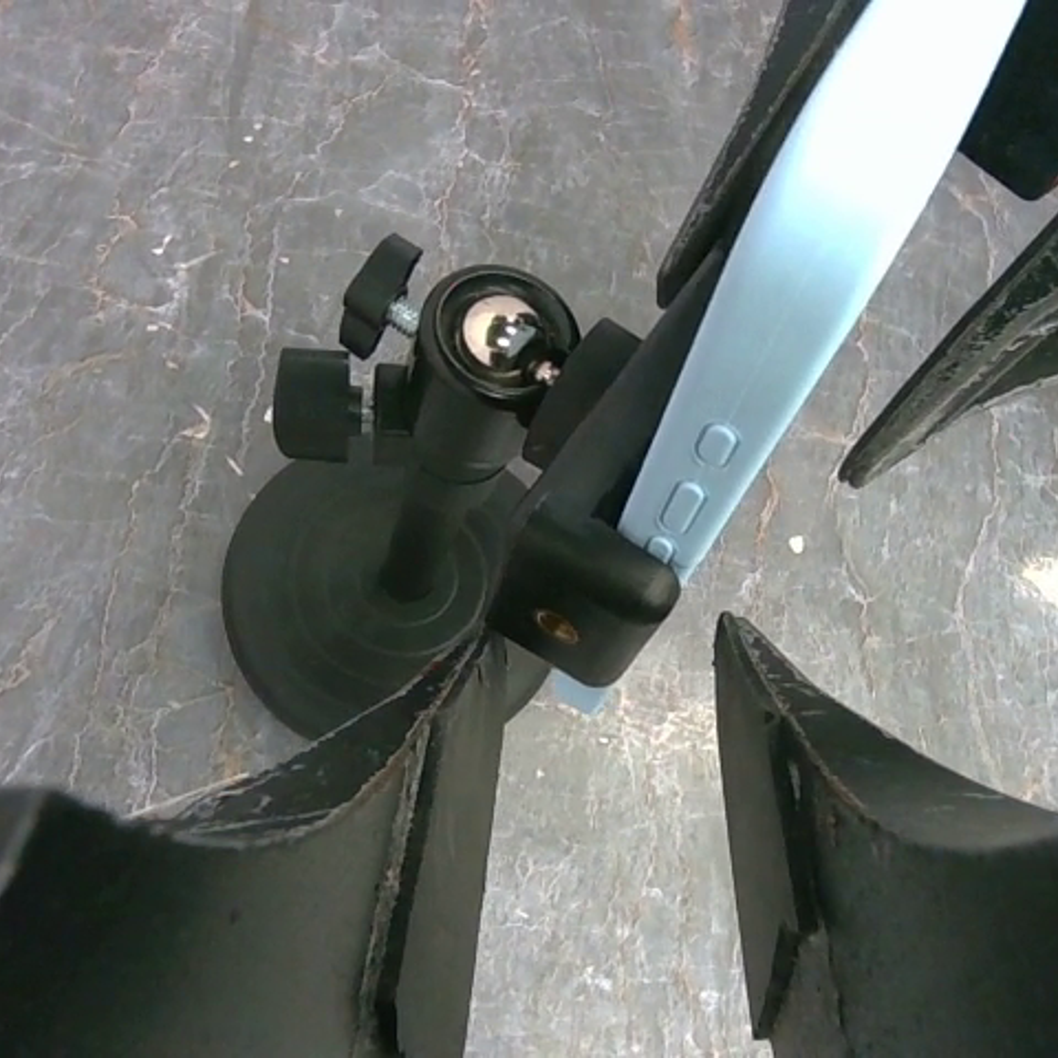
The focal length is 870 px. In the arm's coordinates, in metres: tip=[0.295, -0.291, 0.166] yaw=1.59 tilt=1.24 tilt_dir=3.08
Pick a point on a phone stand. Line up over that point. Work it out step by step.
Phone stand: at (333, 598)
Going straight down, the gripper lands at: (611, 639)
Gap right in the image ≈ -0.059 m
Gap up in the image ≈ 0.041 m
Image right, in the arm's axes = (cos(yaw), sin(yaw)) = (cos(1.59), sin(1.59)) = (-0.019, 1.000)
Image up, in the arm's axes = (-sin(yaw), cos(yaw)) = (-1.000, -0.019)
Move = gap right × image right + gap up × image up = -0.059 × (-0.019, 1.000) + 0.041 × (-1.000, -0.019) = (-0.040, -0.060) m
Goal = tip + move = (0.295, -0.291) + (-0.040, -0.060) = (0.255, -0.351) m
Length of the move = √((-0.040)² + (-0.060)²) = 0.072 m
Lined up before the move (within 0.02 m)? 0.072 ≥ 0.02, so no
